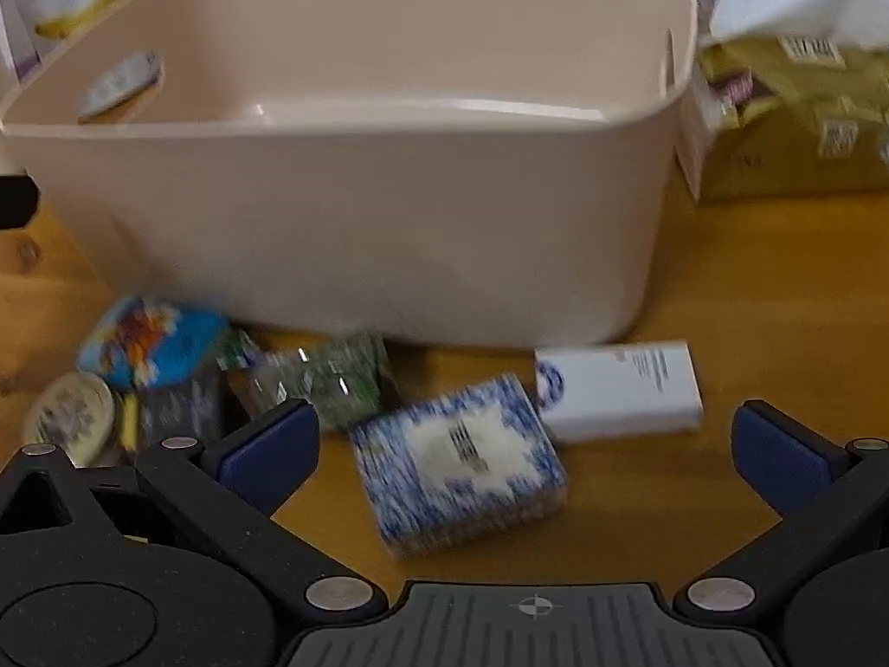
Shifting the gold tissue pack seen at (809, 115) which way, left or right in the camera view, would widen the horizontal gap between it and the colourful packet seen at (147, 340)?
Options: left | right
right
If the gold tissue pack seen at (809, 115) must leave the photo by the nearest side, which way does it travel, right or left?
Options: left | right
right
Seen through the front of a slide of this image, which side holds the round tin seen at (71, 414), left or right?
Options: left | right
left
